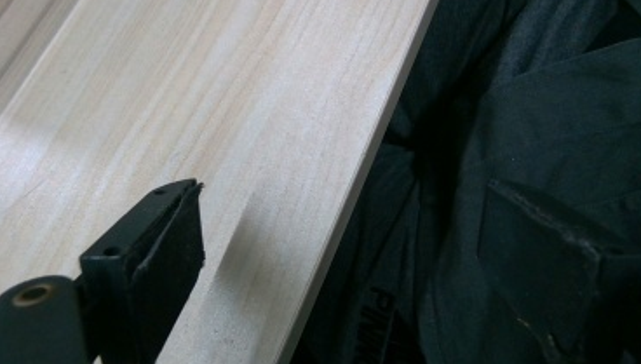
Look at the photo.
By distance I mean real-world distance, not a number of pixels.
Between pixel (323, 145) and pixel (295, 11), how far is it? Somewhere around 5.4cm.
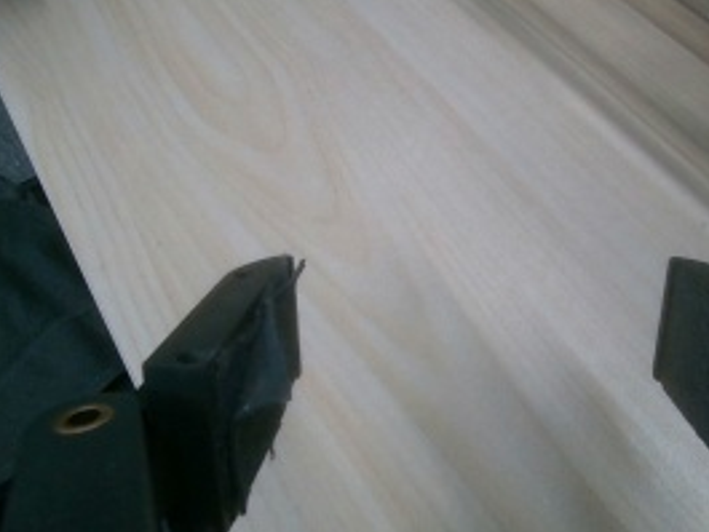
Between pixel (635, 263) and pixel (327, 76), how far is it? Somewhere around 10.5cm.
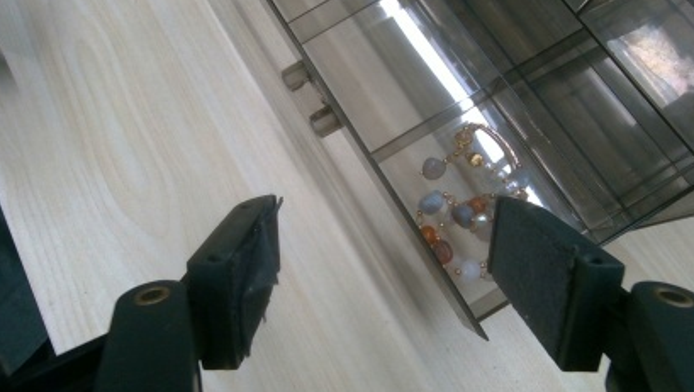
Between pixel (565, 182) and pixel (399, 353), how far is it? Somewhere around 12.4cm.
